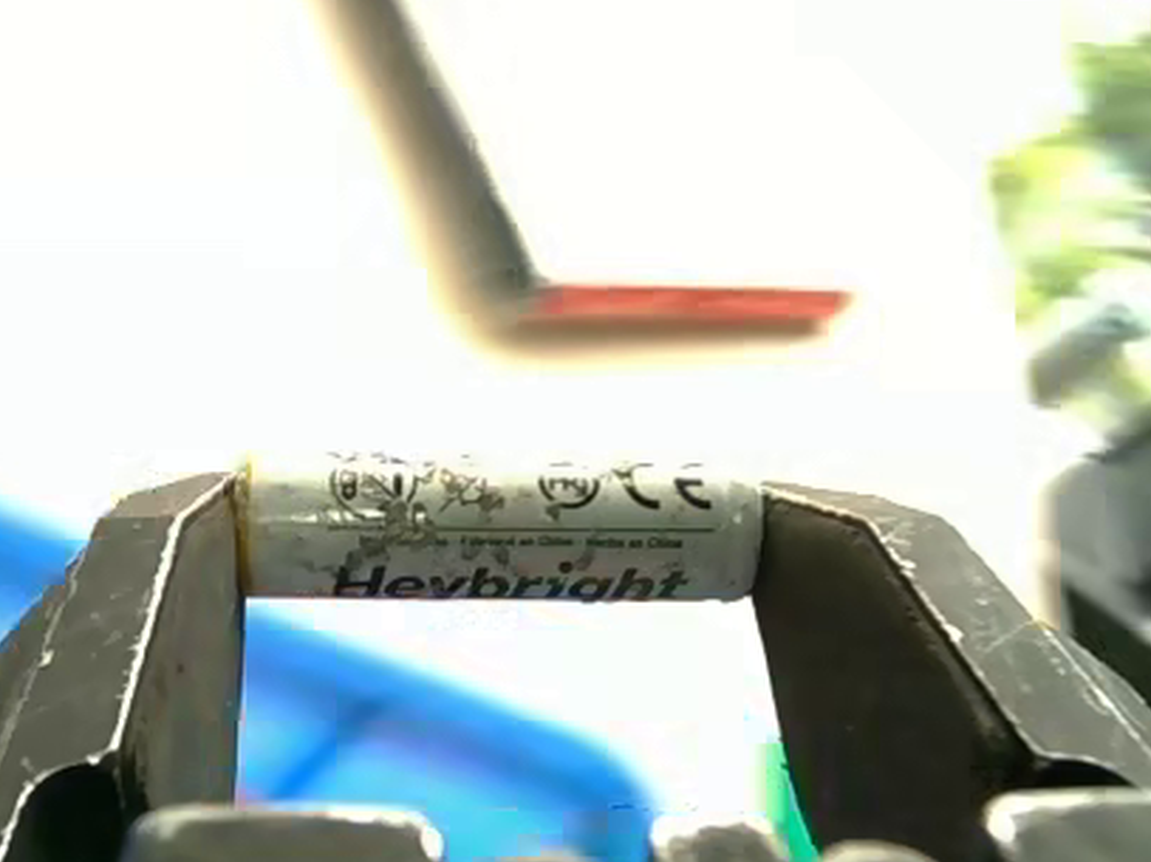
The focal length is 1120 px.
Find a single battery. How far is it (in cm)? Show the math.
Location: (504, 532)
Endpoints: (244, 525), (761, 535)
Apparent size = √((761 − 244)² + (535 − 525)²) = 517 px
Real size ≈ 4.8 cm
Depth = focal length × real size / apparent size = 1120 × 4.8 / 517 = 10.4 cm
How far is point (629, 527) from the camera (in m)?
0.105
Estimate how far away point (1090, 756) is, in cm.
6.2
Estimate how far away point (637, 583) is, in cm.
10.7
